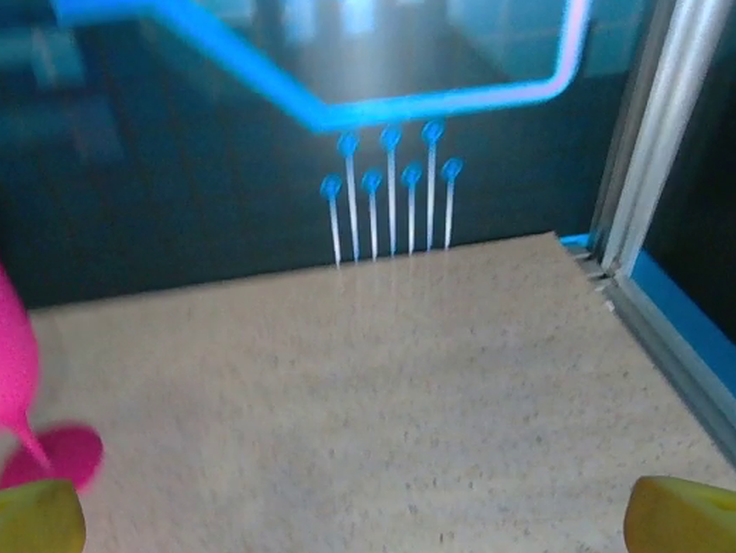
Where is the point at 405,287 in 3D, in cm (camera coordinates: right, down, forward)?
(3.4, 1.0, 51.5)

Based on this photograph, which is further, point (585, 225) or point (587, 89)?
point (585, 225)

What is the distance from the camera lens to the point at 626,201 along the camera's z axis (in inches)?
20.89

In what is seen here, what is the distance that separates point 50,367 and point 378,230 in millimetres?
318

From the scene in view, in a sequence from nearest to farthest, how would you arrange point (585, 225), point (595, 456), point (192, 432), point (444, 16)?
point (595, 456) < point (192, 432) < point (444, 16) < point (585, 225)

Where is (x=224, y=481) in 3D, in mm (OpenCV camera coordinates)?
(-99, 141, 369)

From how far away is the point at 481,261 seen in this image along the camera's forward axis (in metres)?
0.537

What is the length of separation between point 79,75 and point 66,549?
40.6cm

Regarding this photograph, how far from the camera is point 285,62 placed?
0.429 metres

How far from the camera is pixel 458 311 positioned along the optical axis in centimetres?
48.7

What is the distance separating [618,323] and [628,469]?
0.459 feet

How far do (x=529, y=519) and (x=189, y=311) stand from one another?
335mm

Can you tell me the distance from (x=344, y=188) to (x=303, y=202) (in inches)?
1.54

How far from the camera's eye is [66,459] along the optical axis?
38.3 cm

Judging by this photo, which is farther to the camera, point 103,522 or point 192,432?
point 192,432

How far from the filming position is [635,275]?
1.770 feet

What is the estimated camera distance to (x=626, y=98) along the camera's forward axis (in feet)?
1.641

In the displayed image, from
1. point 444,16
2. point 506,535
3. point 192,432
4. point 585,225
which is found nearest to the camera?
point 506,535

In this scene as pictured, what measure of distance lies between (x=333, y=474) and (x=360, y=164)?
0.264 metres

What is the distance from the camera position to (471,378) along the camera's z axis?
42.9 centimetres

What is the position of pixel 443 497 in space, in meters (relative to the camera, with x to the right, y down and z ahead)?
(0.049, 0.144, 0.355)

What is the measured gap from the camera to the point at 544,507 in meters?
0.346

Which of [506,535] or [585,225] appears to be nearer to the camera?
[506,535]
